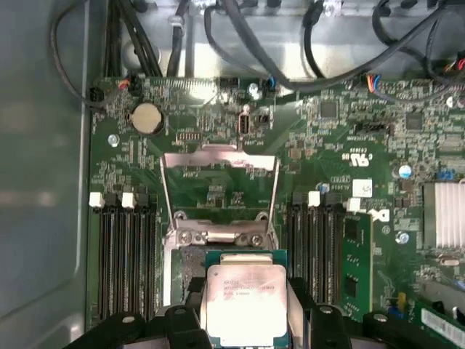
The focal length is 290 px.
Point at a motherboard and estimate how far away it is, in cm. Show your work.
Location: (347, 176)
Opposite edges: (90, 204), (460, 216)
Size in the image = sqrt((460 - 90)**2 + (216 - 204)**2) = 370 px
Physical size ~ 23.2 cm
Depth = focal length * physical size / size in the image = 290 * 23.2 / 370 = 18.2 cm
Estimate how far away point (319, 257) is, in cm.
18.7
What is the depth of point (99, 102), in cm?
18.1
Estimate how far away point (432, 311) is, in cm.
15.3
